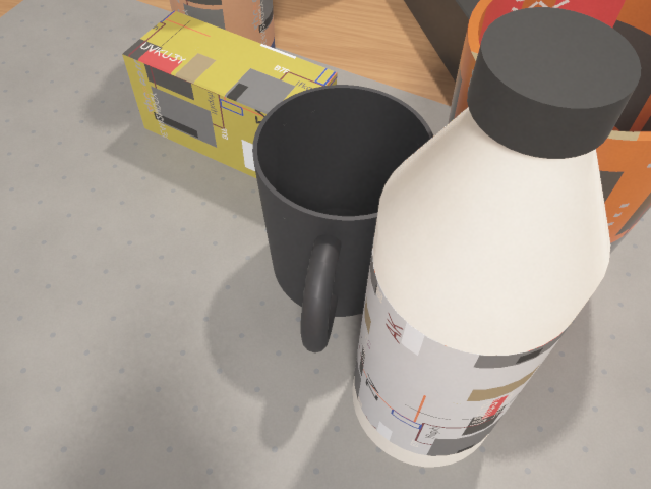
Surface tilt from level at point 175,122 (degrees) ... 90
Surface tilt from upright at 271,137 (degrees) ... 3
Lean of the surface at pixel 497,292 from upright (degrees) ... 26
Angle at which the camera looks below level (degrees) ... 55
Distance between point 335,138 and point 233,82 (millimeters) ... 59
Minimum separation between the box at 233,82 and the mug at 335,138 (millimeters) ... 10
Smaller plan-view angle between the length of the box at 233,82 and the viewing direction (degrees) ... 63
